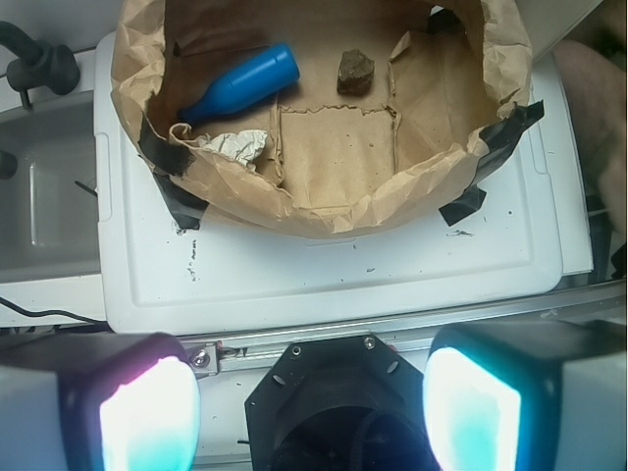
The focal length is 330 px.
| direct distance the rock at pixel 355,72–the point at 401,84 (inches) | 1.8 |
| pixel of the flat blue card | Not visible. |
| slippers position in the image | Not visible. |
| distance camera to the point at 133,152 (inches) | 11.5 |
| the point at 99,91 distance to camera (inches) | 11.7 |
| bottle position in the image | 235,85 |
